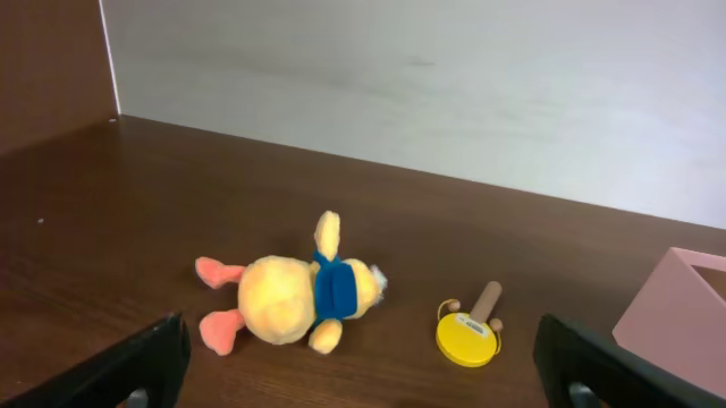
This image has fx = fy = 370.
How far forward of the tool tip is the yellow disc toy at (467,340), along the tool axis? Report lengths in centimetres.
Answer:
The fingertips would draw level with the yellow disc toy at (467,340) after a forward move of 15.8 cm.
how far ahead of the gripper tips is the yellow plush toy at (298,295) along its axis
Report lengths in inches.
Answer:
To be level with the yellow plush toy at (298,295), the gripper must still advance 5.6 in.
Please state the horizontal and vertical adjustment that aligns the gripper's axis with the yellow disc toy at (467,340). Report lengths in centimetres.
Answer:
The in-plane displacement from the gripper axis to the yellow disc toy at (467,340) amounts to 8.8 cm to the right and 16.7 cm down.
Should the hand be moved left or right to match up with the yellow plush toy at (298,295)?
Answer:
In this image, the yellow plush toy at (298,295) sits on the gripper's left.
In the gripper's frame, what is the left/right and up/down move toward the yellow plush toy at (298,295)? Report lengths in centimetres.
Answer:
Aligning the claw with the yellow plush toy at (298,295) in the tool frame takes 4.8 cm to the left and 10.7 cm down.
